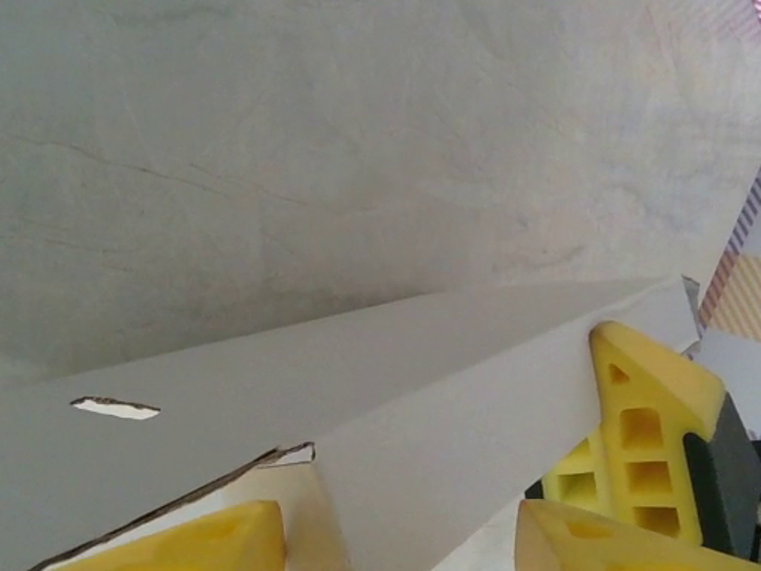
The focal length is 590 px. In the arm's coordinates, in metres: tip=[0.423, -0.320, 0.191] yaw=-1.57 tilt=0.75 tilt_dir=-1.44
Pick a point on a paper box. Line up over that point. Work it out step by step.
Paper box: pixel (419, 398)
Where the gripper would land: (392, 525)
Gap right in the image ≈ 0.016 m
Gap up in the image ≈ 0.012 m
Image right, in the arm's axes = (cos(yaw), sin(yaw)) = (cos(-1.57), sin(-1.57)) = (0.001, -1.000)
Image up, in the arm's axes = (-sin(yaw), cos(yaw)) = (1.000, 0.001)
Move = gap right · image right + gap up · image up = 0.016 · (0.001, -1.000) + 0.012 · (1.000, 0.001) = (0.012, -0.016) m
Goal = tip + move = (0.423, -0.320) + (0.012, -0.016) = (0.435, -0.336) m
Distance to move = √(0.012² + (-0.016)²) = 0.02000 m
Already lined up (within 0.02 m)? 0.02000 ≥ 0.02, so no
